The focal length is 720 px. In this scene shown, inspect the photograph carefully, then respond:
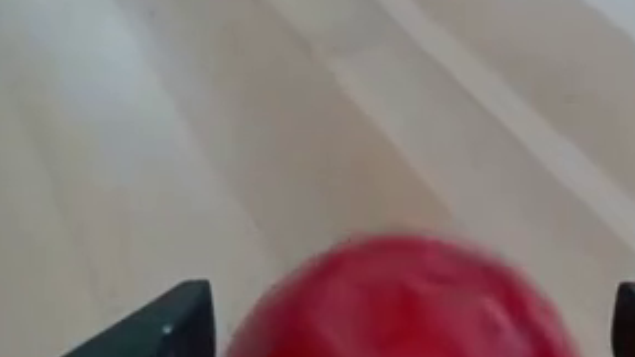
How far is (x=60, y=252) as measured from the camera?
20.8cm

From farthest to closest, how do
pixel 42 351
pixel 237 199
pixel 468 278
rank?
pixel 237 199
pixel 42 351
pixel 468 278

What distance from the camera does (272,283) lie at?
0.194 m

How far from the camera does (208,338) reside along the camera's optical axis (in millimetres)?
103

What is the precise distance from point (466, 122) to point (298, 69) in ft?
0.201

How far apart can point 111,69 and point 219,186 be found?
0.235 ft

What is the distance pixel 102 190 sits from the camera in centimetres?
22.2

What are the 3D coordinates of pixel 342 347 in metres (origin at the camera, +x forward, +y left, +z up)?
(0.110, -0.004, -0.026)

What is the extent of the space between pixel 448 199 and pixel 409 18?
85 millimetres

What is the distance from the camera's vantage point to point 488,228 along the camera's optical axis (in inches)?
7.81

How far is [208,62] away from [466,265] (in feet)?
0.519

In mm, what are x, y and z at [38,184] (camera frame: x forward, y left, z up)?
(226, 85, -2)

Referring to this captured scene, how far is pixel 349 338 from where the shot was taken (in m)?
0.111

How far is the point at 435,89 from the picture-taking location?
236mm

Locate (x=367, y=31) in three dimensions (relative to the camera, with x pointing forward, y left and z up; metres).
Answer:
(0.259, -0.018, 0.052)

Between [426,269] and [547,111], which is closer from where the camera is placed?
[426,269]

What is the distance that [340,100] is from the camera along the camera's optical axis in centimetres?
23.7

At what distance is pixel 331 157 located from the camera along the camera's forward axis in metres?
0.221

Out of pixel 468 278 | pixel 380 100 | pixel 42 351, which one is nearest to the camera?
pixel 468 278

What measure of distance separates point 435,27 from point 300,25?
4.8 cm

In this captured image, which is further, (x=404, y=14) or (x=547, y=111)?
(x=404, y=14)

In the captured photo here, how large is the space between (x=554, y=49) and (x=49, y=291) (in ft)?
0.579

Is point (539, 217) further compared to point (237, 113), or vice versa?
point (237, 113)
